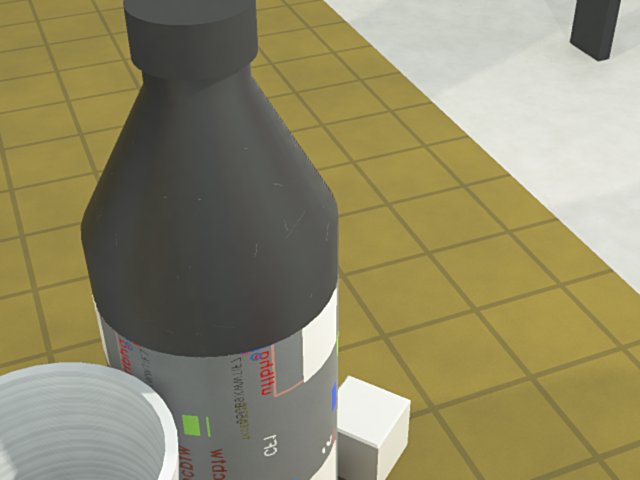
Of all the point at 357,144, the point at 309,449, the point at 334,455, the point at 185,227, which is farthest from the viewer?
the point at 357,144

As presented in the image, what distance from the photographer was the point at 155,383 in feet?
0.766

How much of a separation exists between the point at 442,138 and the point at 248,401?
33.6cm

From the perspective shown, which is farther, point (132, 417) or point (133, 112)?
point (132, 417)

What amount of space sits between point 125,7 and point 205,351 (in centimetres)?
8.4

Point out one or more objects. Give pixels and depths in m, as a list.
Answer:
- cube (369, 430): 0.323 m

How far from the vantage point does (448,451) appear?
13.74 inches

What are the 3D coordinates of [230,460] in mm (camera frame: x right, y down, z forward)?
(-25, 61, 248)

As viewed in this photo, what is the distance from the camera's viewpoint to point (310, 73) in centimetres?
61.3

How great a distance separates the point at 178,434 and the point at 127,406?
0.016 metres

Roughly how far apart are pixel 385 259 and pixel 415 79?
1709mm

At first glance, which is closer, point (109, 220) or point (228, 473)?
point (109, 220)

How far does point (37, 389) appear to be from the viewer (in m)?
0.239

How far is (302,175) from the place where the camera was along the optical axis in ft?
0.738

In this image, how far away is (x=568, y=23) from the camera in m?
2.352

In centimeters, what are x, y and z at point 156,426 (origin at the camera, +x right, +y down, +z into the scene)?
(-4.2, 4.8, 22.9)

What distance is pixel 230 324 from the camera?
0.716 ft

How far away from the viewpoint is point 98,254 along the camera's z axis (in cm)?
22.2
